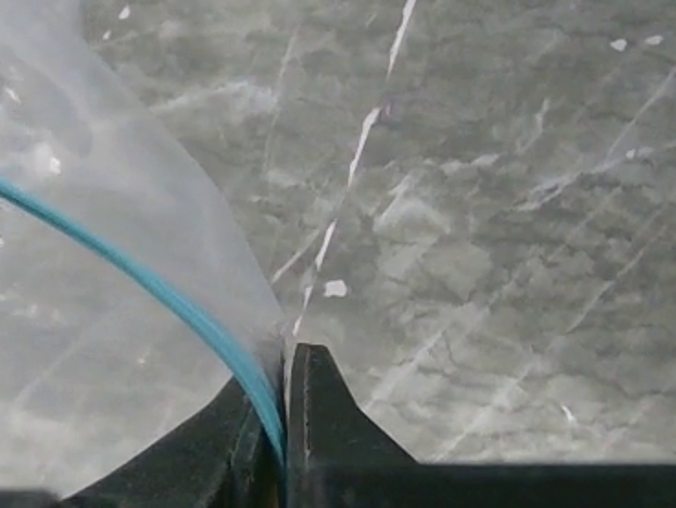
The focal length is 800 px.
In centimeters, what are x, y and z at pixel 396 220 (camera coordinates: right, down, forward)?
(2.0, -1.1, 26.9)

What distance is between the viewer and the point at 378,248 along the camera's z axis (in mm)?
270

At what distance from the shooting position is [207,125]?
0.283 metres

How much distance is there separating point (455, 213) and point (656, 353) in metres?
0.077

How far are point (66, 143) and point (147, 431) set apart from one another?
0.110 m

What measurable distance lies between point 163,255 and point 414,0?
0.408 ft

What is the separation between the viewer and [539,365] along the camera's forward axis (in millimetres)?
259

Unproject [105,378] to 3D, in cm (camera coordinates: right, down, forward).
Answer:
(-8.5, 4.5, 28.8)

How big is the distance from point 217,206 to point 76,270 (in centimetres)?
5.9

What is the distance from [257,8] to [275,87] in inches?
1.15

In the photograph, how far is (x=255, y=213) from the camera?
10.97 inches

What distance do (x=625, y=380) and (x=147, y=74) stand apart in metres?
0.195

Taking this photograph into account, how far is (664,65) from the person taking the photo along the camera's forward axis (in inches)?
10.02

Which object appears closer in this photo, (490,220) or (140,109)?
(490,220)

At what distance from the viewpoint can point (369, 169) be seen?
27.2 cm

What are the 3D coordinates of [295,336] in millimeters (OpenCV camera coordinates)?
(-15, 29, 275)

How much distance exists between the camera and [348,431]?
98mm

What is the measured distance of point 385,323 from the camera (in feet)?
0.882

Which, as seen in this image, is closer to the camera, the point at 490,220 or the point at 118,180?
the point at 490,220

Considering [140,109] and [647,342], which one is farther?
[140,109]

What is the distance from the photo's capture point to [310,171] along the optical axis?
0.275 metres
